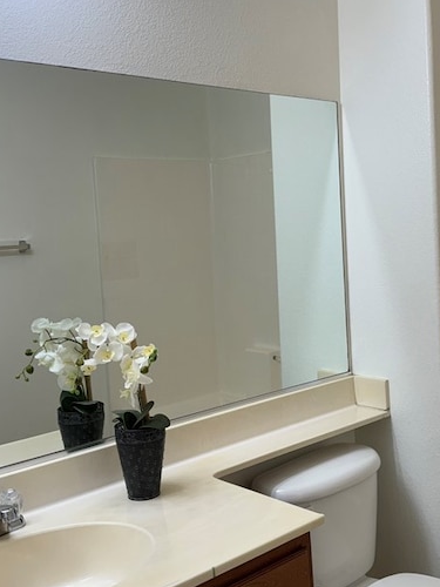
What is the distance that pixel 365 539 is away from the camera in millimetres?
2008

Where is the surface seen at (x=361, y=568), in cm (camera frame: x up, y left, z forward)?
(-78, -41, 201)

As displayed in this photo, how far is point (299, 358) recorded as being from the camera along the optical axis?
2297 millimetres

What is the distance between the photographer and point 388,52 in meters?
2.11

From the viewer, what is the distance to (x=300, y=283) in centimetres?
234

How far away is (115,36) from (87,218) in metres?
0.46

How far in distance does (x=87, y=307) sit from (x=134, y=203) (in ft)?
1.05

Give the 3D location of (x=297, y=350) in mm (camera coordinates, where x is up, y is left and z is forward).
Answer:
(-186, -254, 2309)

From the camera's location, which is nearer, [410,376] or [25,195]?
[25,195]

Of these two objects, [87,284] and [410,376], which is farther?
[410,376]

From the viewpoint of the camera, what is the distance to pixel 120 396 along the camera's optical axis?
1.83m

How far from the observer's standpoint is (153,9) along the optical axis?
184 cm

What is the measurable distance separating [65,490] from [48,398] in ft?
0.71

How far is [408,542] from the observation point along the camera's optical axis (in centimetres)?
219

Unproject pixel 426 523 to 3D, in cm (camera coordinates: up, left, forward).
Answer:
(-70, -63, 213)

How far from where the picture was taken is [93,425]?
1.78 metres

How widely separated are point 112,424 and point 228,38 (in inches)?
43.6

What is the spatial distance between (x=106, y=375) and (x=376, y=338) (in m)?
0.89

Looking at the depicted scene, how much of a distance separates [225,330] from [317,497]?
22.4 inches

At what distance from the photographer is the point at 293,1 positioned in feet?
7.03

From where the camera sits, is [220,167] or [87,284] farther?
[220,167]

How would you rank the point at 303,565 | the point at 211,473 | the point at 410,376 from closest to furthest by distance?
the point at 303,565 < the point at 211,473 < the point at 410,376

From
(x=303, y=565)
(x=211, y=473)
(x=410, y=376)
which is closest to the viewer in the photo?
(x=303, y=565)
